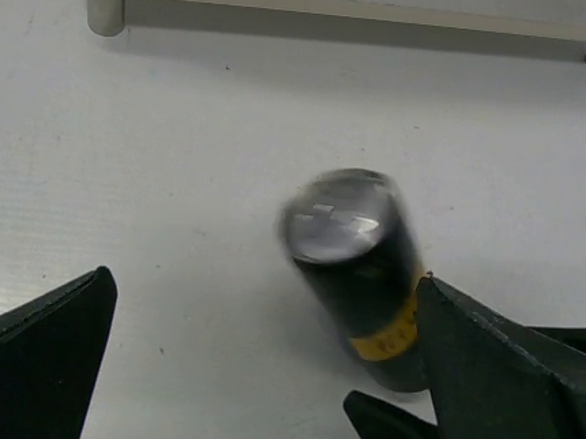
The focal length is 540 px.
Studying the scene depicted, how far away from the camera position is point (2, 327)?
0.099m

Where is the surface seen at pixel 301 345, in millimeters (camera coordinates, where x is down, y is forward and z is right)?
(79, 335, 5)

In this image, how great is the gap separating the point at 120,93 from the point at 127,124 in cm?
2.4

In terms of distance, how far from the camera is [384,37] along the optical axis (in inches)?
17.72

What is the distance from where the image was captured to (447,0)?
1.294 ft

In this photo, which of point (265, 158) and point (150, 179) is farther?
point (265, 158)

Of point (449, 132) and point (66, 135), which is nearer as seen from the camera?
point (66, 135)

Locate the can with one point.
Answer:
(361, 274)

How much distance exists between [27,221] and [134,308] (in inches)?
3.19

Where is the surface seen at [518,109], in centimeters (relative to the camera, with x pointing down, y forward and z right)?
(-9.7, 47.1, 19.8)

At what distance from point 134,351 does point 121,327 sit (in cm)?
1.5

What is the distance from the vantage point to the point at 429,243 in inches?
15.46

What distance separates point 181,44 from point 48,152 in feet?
0.411

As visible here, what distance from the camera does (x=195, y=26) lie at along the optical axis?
1.295 feet

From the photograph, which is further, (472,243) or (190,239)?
(472,243)

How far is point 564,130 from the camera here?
1.574ft

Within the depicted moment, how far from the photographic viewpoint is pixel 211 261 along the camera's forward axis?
33.7 centimetres

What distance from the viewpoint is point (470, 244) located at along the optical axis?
40.4cm
